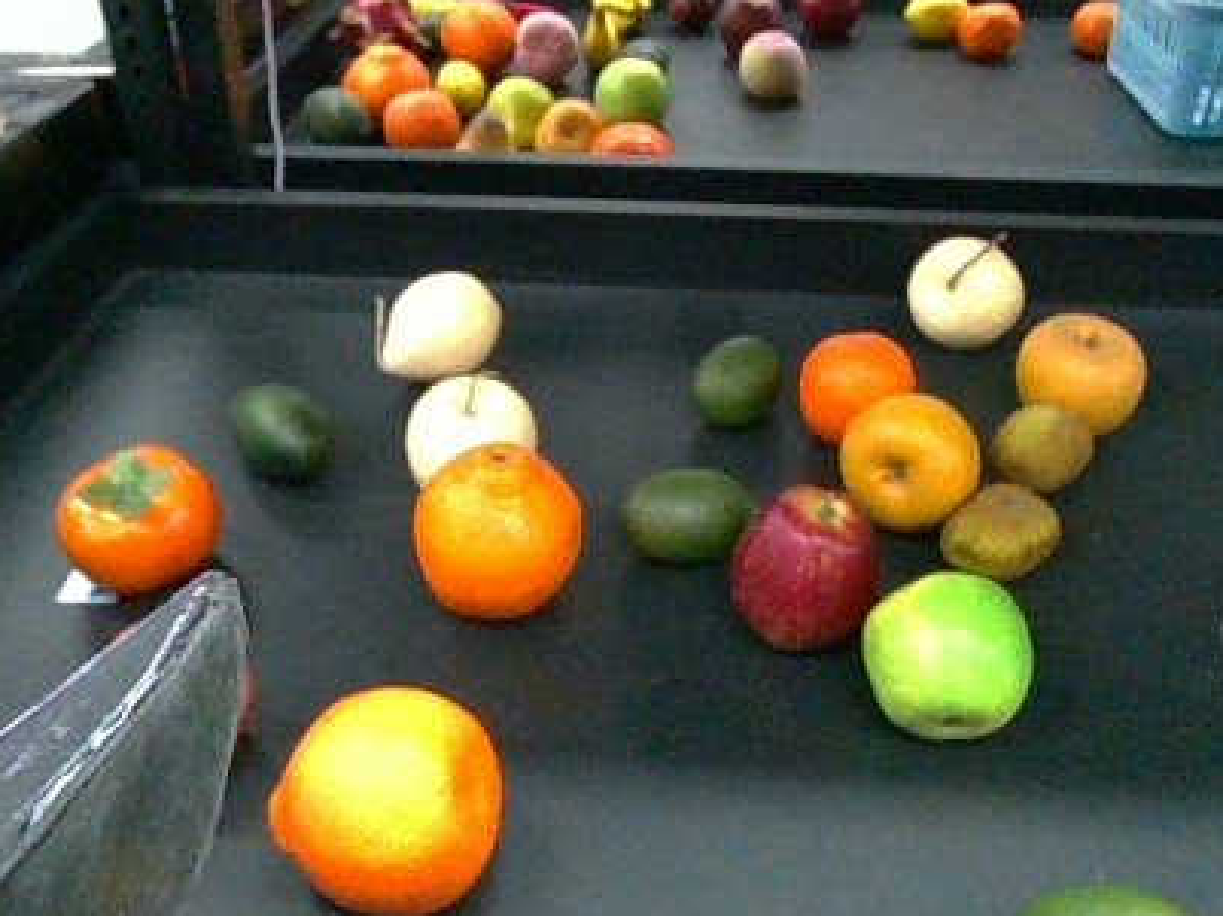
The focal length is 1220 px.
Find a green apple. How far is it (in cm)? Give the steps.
Location: (947, 643)
Edge pixels: (923, 575), (976, 737)
Span in pixels = sqrt((976 - 923)^2 + (737 - 575)^2) = 170 px
True span ≈ 8.2 cm
Depth = focal length * true span / span in pixels = 1220 * 8.2 / 170 = 58.8 cm
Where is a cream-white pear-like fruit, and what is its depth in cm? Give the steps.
Location: (439, 324)
Edge pixels: (378, 327), (500, 327)
Span in pixels = 500 - 378 = 122 px
True span ≈ 9.1 cm
Depth = focal length * true span / span in pixels = 1220 * 9.1 / 122 = 91.0 cm
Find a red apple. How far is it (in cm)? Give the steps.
Location: (804, 558)
Edge pixels: (804, 485), (804, 649)
Span in pixels = 649 - 485 = 164 px
True span ≈ 8.9 cm
Depth = focal length * true span / span in pixels = 1220 * 8.9 / 164 = 66.2 cm
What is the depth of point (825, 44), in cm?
173.8
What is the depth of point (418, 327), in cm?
88.7
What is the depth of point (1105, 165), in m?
1.36
